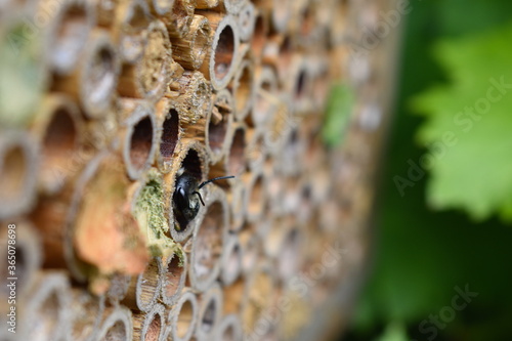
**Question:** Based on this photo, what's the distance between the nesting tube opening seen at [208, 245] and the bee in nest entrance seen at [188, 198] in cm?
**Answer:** 1.1cm.

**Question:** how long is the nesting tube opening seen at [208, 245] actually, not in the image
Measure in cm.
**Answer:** 1.0cm.

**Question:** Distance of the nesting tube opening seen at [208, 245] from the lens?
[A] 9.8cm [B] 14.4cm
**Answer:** A

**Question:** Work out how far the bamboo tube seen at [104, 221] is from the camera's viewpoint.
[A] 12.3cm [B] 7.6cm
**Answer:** B

